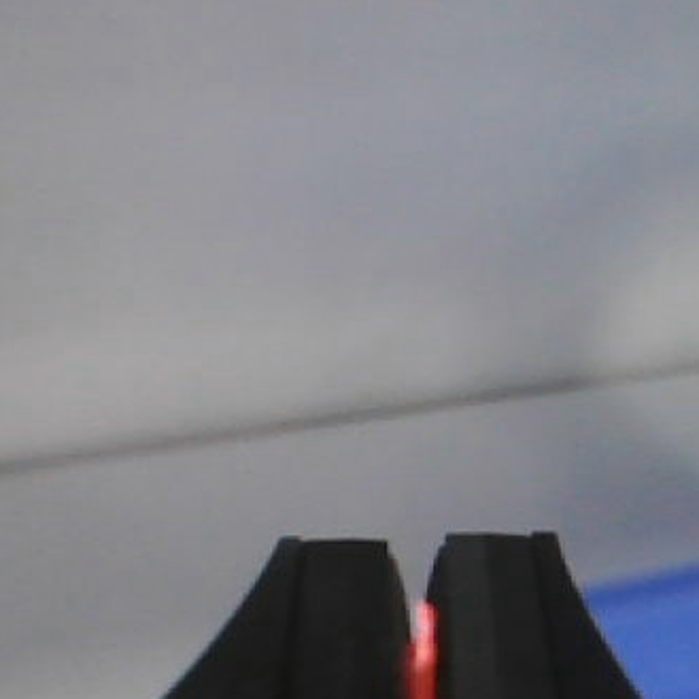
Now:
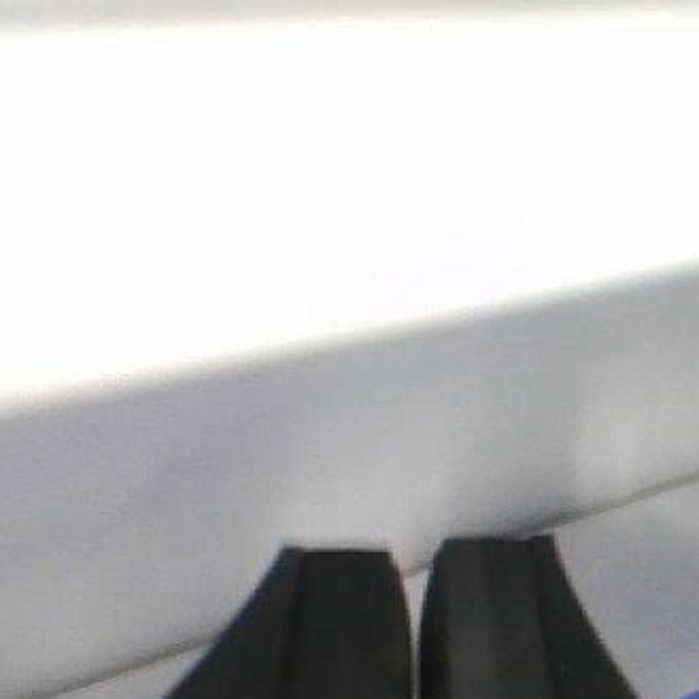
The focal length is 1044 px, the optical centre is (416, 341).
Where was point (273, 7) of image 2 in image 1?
out of view
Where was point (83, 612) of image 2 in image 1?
[448, 343]
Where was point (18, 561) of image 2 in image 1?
[401, 284]
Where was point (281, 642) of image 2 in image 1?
on the gripper
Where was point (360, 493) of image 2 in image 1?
out of view
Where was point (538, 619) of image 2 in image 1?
on the gripper
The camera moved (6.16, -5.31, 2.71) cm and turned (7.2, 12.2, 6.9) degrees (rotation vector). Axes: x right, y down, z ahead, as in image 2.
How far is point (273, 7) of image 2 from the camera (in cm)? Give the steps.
Same point in image 1: out of view, so can't triangulate
Estimated depth ≈ 45.1 cm
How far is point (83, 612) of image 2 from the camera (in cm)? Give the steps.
Same point in image 1: (448, 343)
Lens distortion: small
Corrected for the turn = (448, 343) rotated by (-7.2, -12.2, -6.9) degrees = (231, 486)
Parallax in x = 231 - 83 = 148 px
Pixels from centre = 231 - 416 = -185 px
Depth = (focal length * move right - pixels from centre * move ahead) / parallax = (1044 * 6.16 - (-185) * 2.71) / 148 = (6431.04 - (-501.35)) / 148 = 6932.39 / 148 = 46.8 cm
